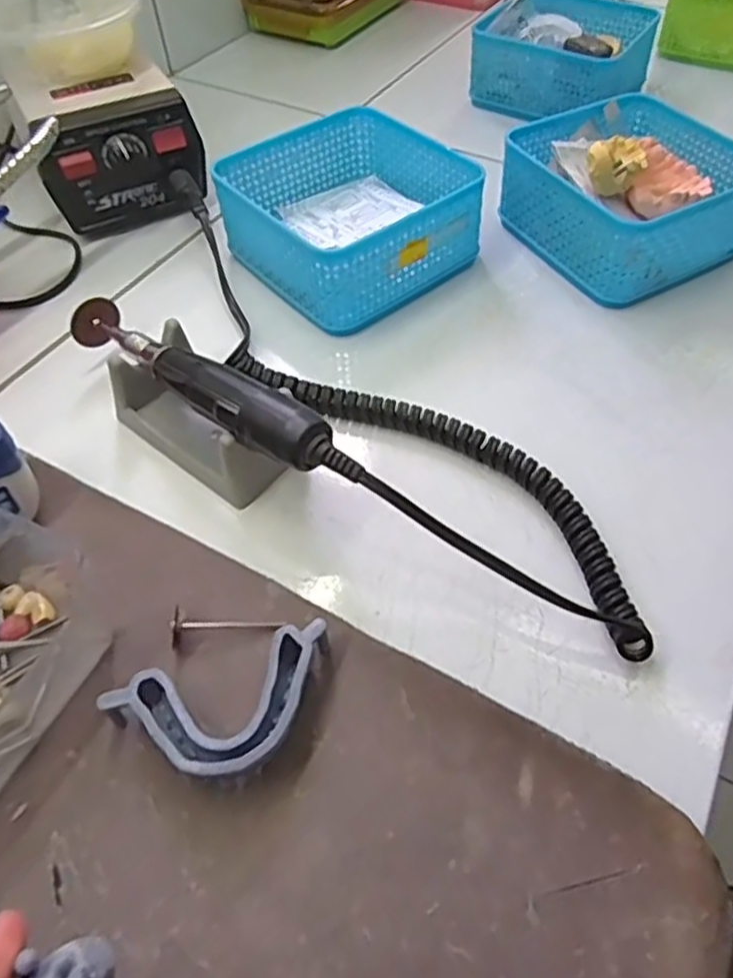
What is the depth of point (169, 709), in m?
0.26
